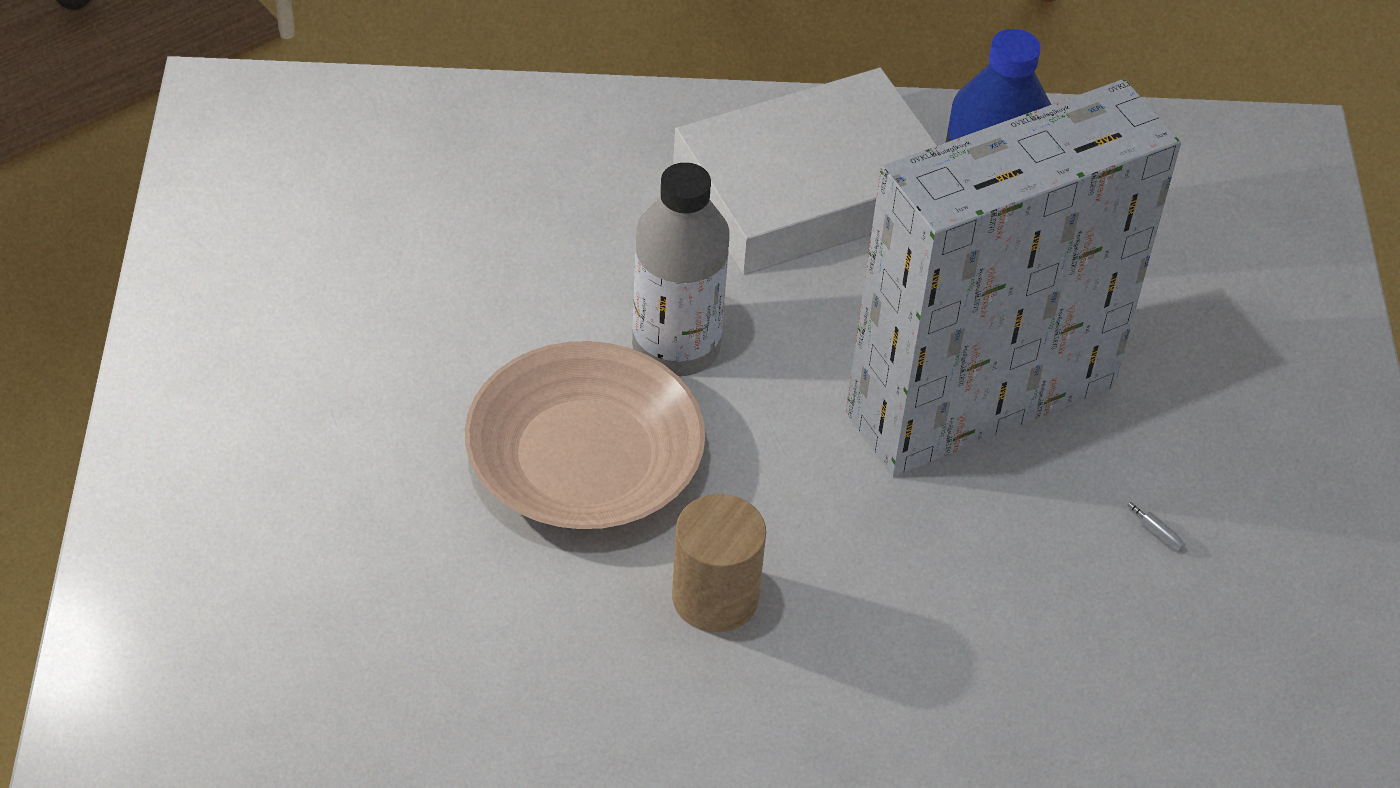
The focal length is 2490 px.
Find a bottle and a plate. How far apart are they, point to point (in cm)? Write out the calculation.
Bottle: pixel (681, 273), depth ~ 150.9 cm
Plate: pixel (584, 435), depth ~ 154.5 cm
Gap across the image ~ 11.6 cm
Depth gap = 154.5 - 150.9 = 3.6 cm
Distance = sqrt(gap across the image**2 + depth gap**2) = sqrt(11.6**2 + 3.6**2) = 12.1 cm
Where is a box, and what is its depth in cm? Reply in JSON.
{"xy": [802, 165], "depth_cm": 165.9}
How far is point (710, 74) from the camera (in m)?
2.786
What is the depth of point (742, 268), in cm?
163.9
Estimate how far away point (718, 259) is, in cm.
151.4
